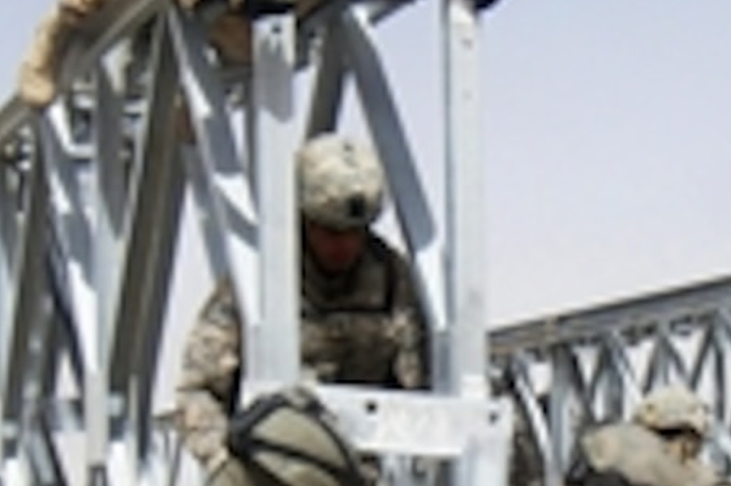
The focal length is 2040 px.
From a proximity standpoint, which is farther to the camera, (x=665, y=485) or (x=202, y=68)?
(x=202, y=68)

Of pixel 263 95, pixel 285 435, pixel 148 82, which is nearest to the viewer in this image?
pixel 285 435

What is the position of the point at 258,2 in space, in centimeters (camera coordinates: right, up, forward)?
(-25, 57, 493)

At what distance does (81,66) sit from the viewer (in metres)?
6.64

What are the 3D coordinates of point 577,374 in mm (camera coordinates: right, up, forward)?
(1647, -1022, 15817)

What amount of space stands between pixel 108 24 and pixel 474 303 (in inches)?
75.4

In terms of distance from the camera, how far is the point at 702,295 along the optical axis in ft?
44.1

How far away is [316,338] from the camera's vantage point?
17.1 feet

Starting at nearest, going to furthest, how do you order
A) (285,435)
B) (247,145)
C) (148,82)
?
(285,435)
(148,82)
(247,145)

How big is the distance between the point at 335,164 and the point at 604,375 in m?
10.5

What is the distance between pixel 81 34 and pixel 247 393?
2204 millimetres

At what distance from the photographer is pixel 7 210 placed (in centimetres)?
805

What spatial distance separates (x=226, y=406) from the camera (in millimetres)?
5222

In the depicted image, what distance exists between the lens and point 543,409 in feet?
53.7

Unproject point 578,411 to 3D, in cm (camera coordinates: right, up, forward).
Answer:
(166, -131, 1582)

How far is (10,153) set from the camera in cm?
800

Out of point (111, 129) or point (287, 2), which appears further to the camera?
point (111, 129)

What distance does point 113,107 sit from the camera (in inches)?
256

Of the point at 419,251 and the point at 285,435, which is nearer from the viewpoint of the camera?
the point at 285,435

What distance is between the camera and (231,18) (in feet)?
18.0

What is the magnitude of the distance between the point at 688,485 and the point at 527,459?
2.36 m

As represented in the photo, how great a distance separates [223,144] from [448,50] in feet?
2.24

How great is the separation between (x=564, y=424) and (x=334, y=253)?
36.3 feet
